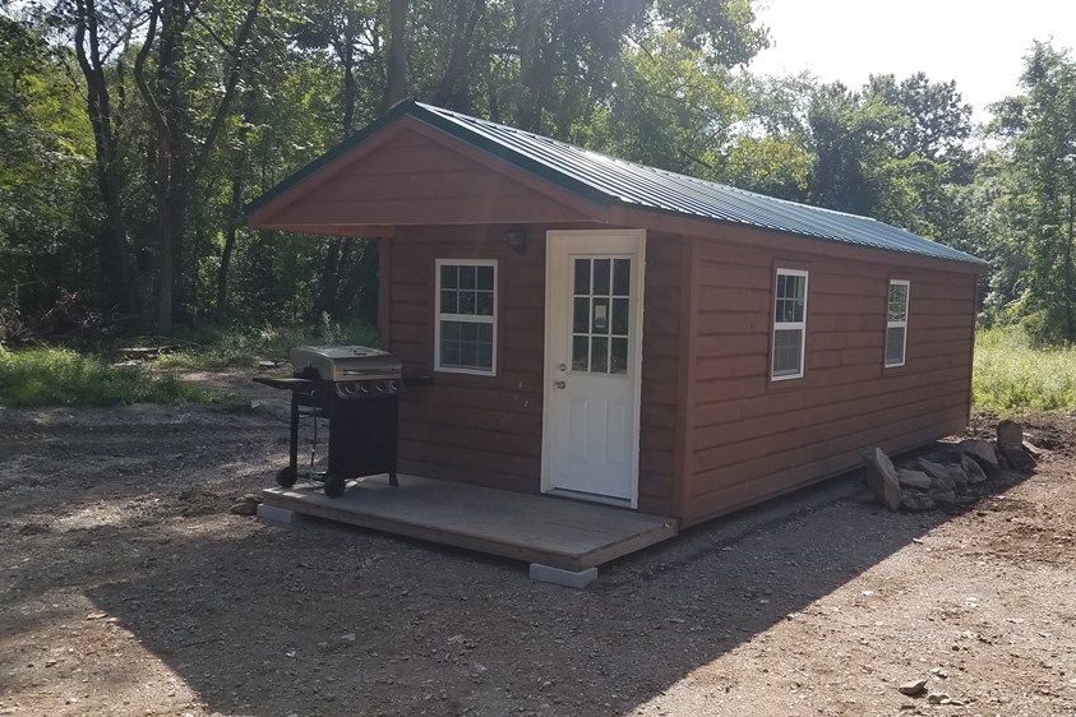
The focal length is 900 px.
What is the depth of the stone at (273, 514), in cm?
686.3
